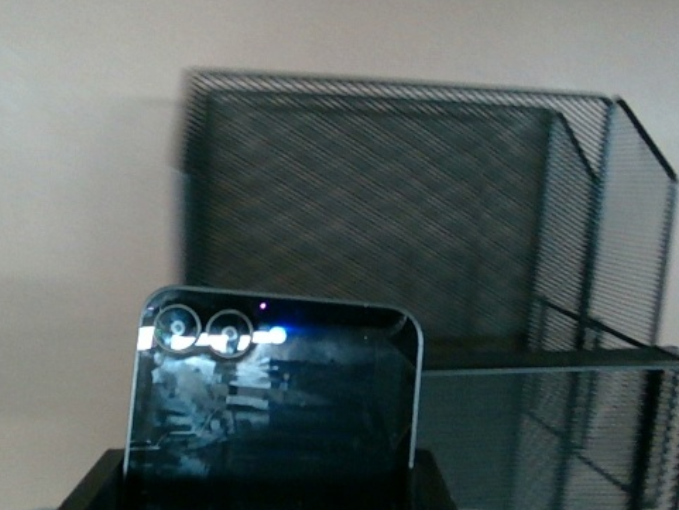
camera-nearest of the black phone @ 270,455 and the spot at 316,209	black phone @ 270,455
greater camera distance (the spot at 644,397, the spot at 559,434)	spot at 559,434
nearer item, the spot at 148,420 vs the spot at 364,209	spot at 148,420
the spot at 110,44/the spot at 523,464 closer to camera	spot at 110,44
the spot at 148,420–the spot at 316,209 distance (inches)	10
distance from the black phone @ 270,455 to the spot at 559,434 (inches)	11
